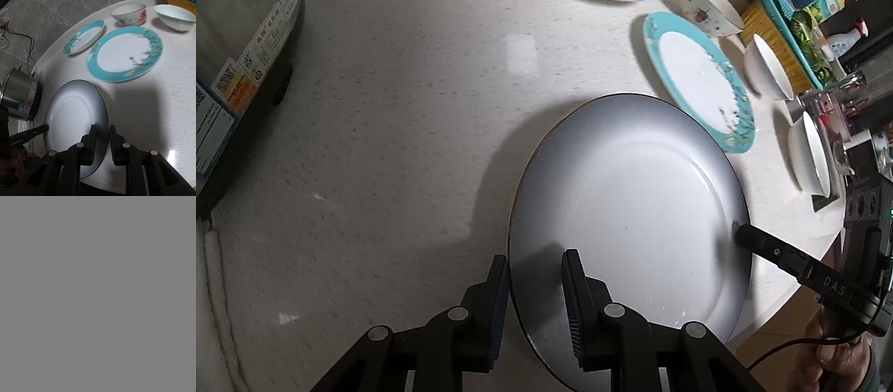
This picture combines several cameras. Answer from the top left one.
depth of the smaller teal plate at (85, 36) That's 34 centimetres.
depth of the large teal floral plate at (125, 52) That's 18 centimetres.
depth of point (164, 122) That's 10 centimetres.
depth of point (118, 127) That's 14 centimetres.
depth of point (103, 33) That's 27 centimetres.
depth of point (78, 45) That's 33 centimetres.
